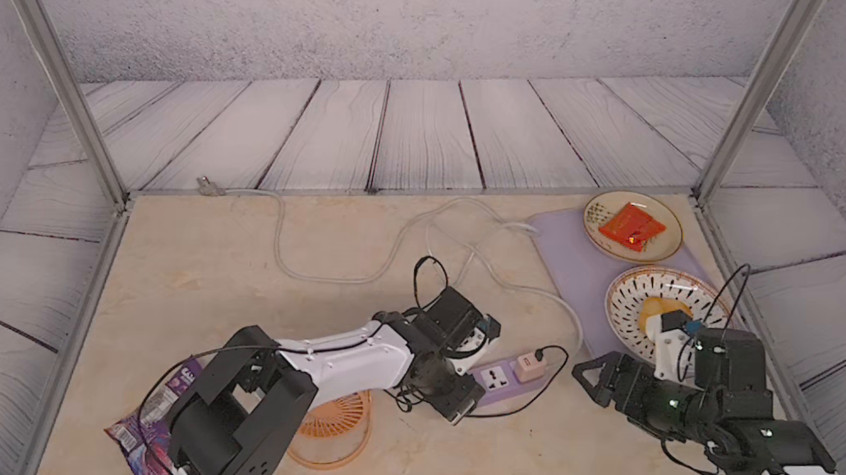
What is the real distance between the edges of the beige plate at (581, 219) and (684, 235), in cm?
18.0
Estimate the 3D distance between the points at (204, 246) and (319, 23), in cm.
45.9
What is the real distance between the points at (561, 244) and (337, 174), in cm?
45.1
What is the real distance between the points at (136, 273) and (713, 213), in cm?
113.0
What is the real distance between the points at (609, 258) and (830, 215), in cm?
32.5
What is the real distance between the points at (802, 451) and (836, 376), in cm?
48.9
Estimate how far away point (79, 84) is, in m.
1.072
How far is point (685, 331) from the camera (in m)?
0.738
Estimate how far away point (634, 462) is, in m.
0.885
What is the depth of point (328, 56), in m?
1.046
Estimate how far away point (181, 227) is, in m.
1.205
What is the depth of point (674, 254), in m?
1.093
